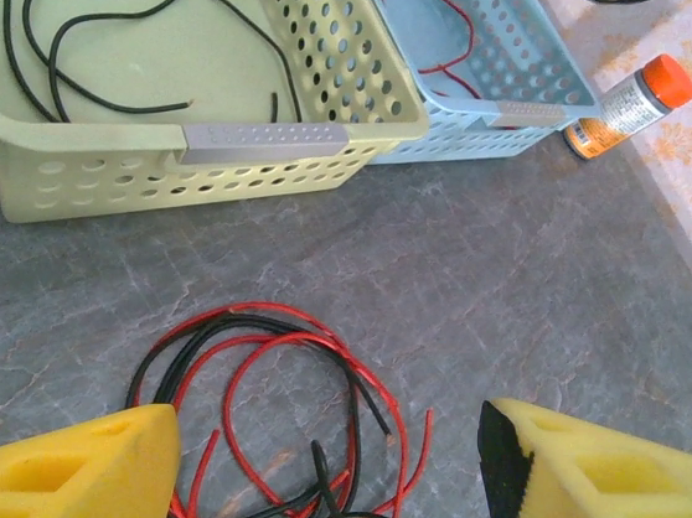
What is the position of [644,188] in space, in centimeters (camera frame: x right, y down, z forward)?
(35.1, -8.3, 58.6)

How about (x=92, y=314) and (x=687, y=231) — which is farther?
(x=687, y=231)

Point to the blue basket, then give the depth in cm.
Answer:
[514,114], 31.6 cm

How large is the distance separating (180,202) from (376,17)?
0.515ft

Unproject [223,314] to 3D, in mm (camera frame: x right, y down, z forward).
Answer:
(-61, 27, 241)

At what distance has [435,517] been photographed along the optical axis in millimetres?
267

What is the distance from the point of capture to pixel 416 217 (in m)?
0.356

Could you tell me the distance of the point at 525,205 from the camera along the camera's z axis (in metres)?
0.437

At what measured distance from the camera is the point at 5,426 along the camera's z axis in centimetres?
18.3

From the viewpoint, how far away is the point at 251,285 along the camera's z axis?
0.864ft

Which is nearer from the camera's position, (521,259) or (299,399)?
(299,399)

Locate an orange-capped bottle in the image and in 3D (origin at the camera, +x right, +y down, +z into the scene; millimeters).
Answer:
(631,102), at (274, -151, 474)

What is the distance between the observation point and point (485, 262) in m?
0.376

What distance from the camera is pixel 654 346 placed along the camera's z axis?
454 mm

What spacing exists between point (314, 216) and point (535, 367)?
0.194 m

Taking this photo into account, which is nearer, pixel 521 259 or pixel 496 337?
pixel 496 337

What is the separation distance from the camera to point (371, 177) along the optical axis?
34.7 centimetres

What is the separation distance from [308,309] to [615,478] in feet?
0.697

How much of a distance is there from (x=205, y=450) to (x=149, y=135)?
0.136 metres
